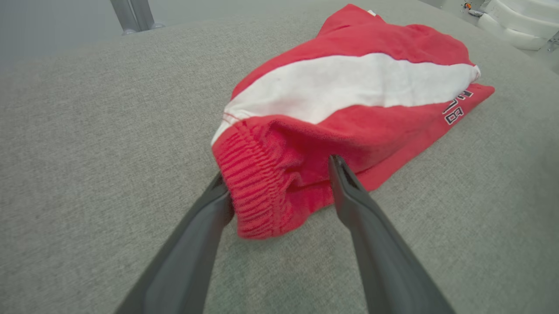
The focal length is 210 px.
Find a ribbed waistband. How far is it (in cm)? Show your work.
Position in the image: (253, 192)
Edges: (235, 123), (269, 236)
Apparent span = √((269 − 235)² + (236 − 123)²) = 118 px
Actual span ≈ 5.3 cm
Distance from the camera = focal length × actual span / apparent span = 210 × 5.3 / 118 = 9.4 cm
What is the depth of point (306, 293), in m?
0.110
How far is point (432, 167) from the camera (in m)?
0.167
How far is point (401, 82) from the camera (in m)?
0.143
